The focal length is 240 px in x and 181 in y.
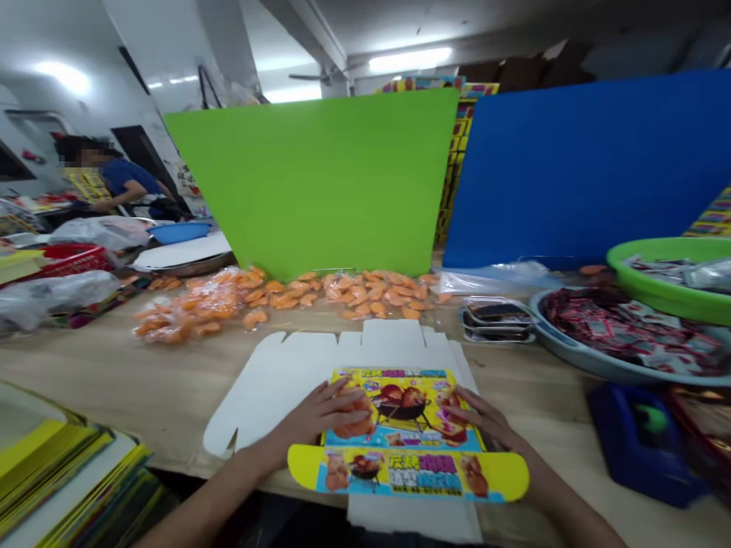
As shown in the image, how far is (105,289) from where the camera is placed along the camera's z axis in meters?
0.733

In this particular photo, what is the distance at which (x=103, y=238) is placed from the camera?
0.905 meters

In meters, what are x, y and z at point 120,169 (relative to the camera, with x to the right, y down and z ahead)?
(-1.632, -0.916, 1.447)

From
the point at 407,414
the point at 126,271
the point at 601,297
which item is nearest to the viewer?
the point at 407,414

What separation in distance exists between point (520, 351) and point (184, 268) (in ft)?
3.638

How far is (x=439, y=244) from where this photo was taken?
3.632 ft

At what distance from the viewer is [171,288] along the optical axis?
0.853 metres

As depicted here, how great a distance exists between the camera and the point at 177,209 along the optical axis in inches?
70.23

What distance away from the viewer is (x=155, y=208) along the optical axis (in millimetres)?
1659

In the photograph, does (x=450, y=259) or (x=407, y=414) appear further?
(x=450, y=259)

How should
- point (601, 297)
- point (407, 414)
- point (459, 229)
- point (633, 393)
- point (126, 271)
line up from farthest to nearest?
point (126, 271) → point (459, 229) → point (601, 297) → point (633, 393) → point (407, 414)

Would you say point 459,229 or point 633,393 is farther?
point 459,229

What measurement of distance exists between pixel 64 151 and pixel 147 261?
1.396 metres

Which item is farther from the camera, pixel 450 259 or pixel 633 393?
pixel 450 259

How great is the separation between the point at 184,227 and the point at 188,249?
31.6 cm

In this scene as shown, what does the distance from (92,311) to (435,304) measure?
1035 millimetres

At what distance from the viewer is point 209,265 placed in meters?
0.899

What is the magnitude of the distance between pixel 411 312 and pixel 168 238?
3.894 feet

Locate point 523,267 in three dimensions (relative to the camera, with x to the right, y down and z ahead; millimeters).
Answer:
(524, -28, 845)

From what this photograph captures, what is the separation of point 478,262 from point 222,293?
825 millimetres

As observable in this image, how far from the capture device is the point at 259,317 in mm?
645

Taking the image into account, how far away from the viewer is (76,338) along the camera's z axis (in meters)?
0.569

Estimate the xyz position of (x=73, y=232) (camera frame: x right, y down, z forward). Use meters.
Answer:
(-1.173, -0.222, 0.858)
